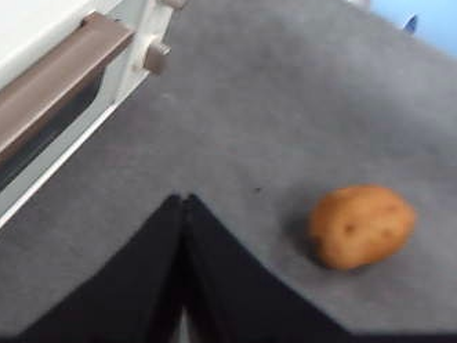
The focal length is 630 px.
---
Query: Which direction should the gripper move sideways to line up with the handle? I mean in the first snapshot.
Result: Left.
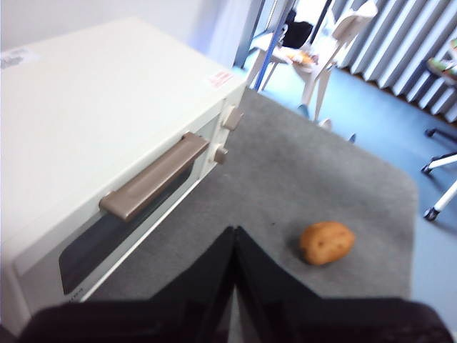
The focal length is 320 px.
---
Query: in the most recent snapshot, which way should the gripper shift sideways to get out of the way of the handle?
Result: Right.
